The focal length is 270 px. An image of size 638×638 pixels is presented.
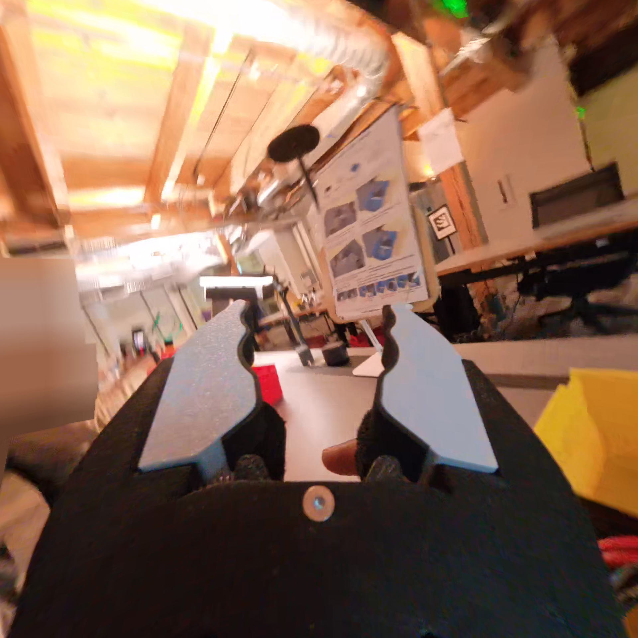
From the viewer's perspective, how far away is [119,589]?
40 mm

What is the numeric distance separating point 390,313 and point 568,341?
61.5cm

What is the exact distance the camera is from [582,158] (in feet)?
16.239

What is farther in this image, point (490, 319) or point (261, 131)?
point (261, 131)

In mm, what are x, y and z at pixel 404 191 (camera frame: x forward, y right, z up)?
(573, 184, 273)

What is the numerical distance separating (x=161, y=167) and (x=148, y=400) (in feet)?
15.566

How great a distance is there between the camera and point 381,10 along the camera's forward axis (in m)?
1.756

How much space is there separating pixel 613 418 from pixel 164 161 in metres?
4.666

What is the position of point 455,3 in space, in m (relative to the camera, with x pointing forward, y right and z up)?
(2.487, 1.265, 2.932)

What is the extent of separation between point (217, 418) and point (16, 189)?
532.7cm

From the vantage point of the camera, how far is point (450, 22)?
8.667 feet

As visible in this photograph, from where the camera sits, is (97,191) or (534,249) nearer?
(534,249)

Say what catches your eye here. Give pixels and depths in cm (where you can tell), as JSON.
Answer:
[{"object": "stand", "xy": [369, 238], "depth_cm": 65.6}, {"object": "red box", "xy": [267, 383]}]

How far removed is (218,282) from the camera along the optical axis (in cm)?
111.7

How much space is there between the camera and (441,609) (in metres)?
0.039

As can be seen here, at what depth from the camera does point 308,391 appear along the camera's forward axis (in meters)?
0.758

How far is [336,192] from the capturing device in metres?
0.732

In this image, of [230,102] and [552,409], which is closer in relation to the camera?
[552,409]
